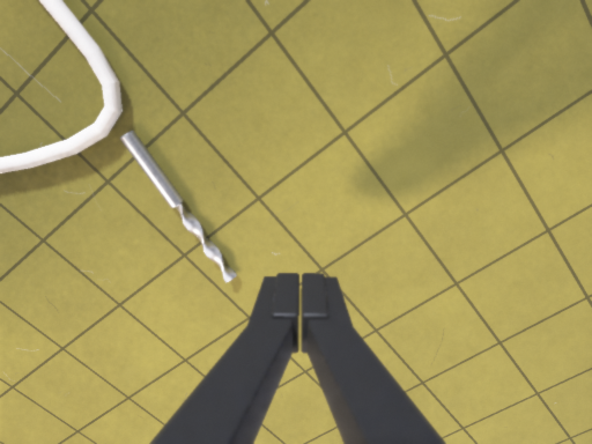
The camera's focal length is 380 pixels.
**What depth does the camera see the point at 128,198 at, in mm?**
~154 mm

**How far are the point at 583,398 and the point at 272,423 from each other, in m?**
~0.163 m

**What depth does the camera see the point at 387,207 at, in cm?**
~15.5 cm

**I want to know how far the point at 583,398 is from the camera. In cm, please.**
~19.7 cm

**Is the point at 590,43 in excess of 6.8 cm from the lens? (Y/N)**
Y

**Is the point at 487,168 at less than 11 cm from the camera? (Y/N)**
N

